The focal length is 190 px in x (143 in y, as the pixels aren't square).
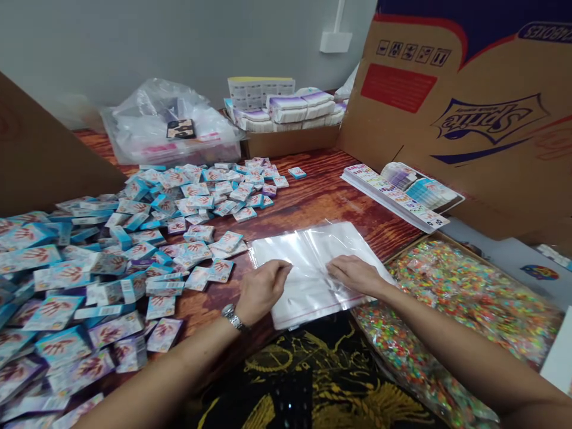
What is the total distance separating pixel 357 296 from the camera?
15.07 inches

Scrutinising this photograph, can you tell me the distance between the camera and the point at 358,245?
46.4 cm

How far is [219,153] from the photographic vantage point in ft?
1.995

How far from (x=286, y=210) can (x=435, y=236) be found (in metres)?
0.459

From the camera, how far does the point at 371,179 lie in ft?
1.978

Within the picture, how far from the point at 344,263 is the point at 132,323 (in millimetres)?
398

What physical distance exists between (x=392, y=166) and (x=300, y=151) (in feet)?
1.166

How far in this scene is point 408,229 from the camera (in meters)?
0.526

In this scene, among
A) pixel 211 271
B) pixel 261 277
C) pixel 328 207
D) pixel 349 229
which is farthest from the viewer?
pixel 328 207

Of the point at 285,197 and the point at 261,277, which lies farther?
the point at 285,197

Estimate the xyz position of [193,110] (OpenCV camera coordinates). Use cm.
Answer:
(-29.9, -44.6, 62.6)

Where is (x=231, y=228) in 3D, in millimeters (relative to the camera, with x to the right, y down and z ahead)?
(-145, 49, 511)

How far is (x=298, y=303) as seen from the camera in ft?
1.222

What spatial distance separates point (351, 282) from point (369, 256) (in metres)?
0.137

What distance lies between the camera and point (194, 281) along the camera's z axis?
40.1cm

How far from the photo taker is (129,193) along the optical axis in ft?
1.592

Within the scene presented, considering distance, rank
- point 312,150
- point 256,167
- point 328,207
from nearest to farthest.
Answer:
point 328,207
point 256,167
point 312,150

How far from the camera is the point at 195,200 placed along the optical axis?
476mm

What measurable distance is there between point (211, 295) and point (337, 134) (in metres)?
0.812

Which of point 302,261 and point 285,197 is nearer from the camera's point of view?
point 302,261

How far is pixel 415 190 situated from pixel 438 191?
0.057m

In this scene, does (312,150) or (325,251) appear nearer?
(325,251)

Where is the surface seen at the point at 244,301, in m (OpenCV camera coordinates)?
(-0.061, 0.172, 0.281)
